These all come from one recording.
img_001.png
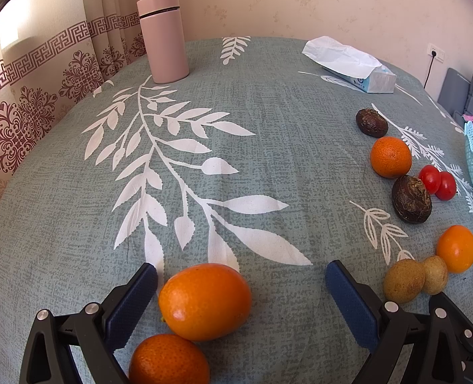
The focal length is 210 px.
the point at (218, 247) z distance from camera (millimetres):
117
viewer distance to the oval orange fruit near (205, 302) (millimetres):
70
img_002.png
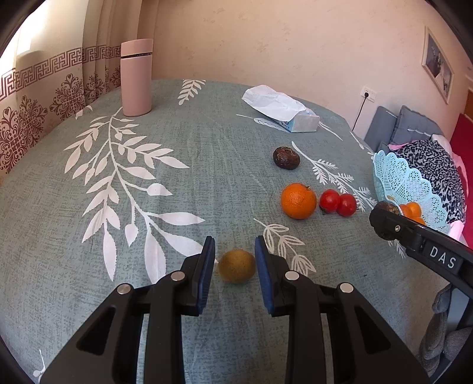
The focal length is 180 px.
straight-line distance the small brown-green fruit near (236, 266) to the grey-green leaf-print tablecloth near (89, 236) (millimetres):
134
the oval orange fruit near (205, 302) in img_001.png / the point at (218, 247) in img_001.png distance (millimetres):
48
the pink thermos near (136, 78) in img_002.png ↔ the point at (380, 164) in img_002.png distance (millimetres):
488
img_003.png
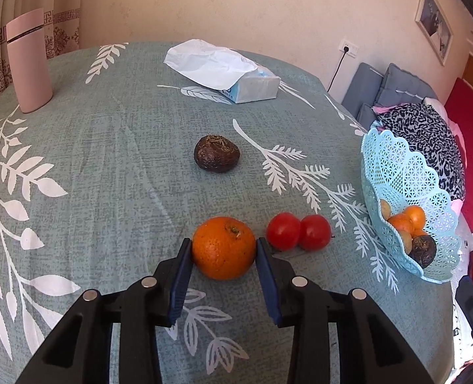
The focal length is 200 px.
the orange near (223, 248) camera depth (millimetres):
103
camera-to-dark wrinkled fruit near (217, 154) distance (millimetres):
167
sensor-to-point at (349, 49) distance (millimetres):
955
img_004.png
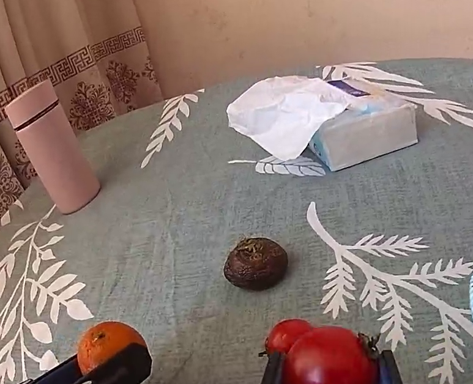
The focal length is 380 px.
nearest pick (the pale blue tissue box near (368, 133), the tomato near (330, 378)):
tomato
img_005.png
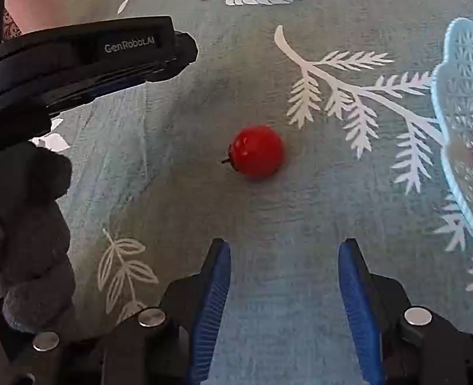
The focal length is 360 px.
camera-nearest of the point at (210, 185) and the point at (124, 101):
point at (210, 185)
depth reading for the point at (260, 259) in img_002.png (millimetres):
99
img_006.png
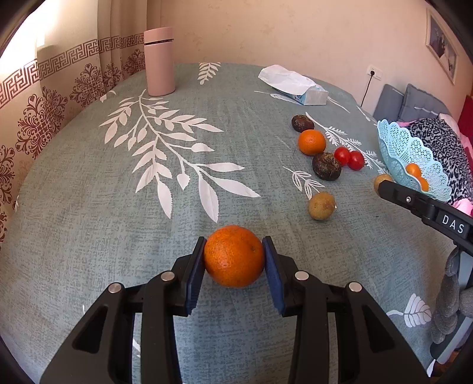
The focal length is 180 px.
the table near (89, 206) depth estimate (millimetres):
145
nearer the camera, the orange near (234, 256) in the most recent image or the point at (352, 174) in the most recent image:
orange near (234, 256) in the most recent image
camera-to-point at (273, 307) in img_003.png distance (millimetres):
74
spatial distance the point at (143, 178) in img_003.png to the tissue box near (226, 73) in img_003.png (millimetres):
172
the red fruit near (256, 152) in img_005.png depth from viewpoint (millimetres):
176
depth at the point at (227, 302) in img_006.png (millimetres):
111
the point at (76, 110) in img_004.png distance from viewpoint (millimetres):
810
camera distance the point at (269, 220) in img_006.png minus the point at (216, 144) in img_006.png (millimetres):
-63
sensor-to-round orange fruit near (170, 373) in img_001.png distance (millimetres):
51
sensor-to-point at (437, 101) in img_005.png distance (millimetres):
120
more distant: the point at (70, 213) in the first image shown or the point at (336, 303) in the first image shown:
point at (70, 213) in the first image shown
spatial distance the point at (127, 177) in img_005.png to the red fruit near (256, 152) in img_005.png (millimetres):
95
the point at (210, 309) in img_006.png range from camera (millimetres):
106
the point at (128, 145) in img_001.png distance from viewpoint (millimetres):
185
